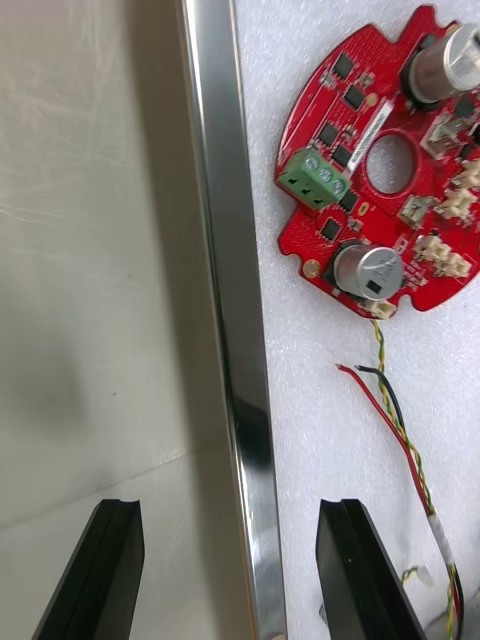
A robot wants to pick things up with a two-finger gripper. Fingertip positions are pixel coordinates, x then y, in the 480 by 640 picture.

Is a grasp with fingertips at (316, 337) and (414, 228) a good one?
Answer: No

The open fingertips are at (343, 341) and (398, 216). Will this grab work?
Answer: Yes

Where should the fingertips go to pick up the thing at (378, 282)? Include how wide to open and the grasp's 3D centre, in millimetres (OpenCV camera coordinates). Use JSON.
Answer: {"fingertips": [[358, 328], [375, 213]], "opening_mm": 40, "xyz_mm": [47, -17, 138]}

